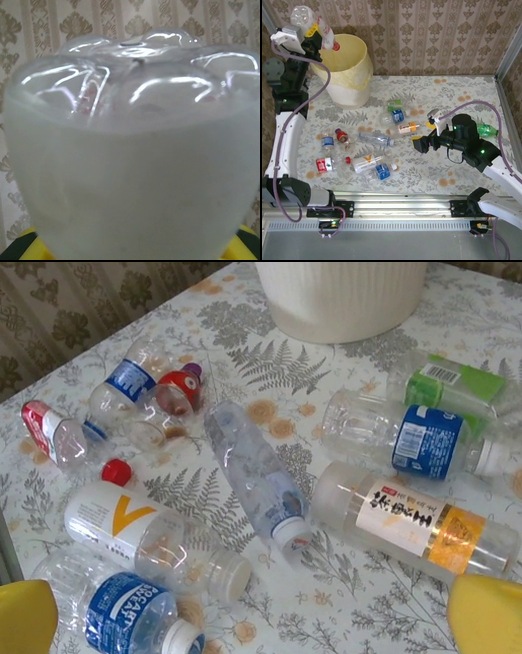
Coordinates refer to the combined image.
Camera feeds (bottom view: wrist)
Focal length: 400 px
what's the real distance the white V-label bottle at (124, 517) to the blue-label bottle at (124, 614)
Measure in cm. Answer in a sentence.
Answer: In the real scene, the white V-label bottle at (124, 517) and the blue-label bottle at (124, 614) are separated by 8.5 cm, point to point.
Distance of the blue-label bottle at (124, 614) from the lens, in cm? Answer in a sentence.
Answer: Relative to the camera, the blue-label bottle at (124, 614) sits at a depth of 29.7 cm.
Let me know how far beyond the spot at pixel (462, 526) the spot at pixel (234, 480) sits along the viewing direction. Measure in cm. Answer in a sentence.
Answer: The distance from the camera to the spot at pixel (234, 480) exceeds that to the spot at pixel (462, 526) by 9.2 cm.
What depth would a depth sensor at the camera report for the spot at pixel (315, 293), in cm? Answer in a sentence.
Answer: Measured from the camera, the spot at pixel (315, 293) is 47.0 cm away.
Let me know whether the white V-label bottle at (124, 517) is farther from the camera than 56 cm.
Answer: no
How far back from the lens is the spot at pixel (408, 495), in cm? Answer in a sentence.
Answer: The depth at the spot at pixel (408, 495) is 31.6 cm.
Need depth of the spot at pixel (498, 302) from the camera. Measure in cm. Answer in a sentence.
Answer: The spot at pixel (498, 302) appears at a camera distance of 51.7 cm.
Please tell me the depth of the spot at pixel (393, 294) as seen from the camera. Measure in cm. Answer in a sentence.
Answer: The spot at pixel (393, 294) sits 48.0 cm from the camera.
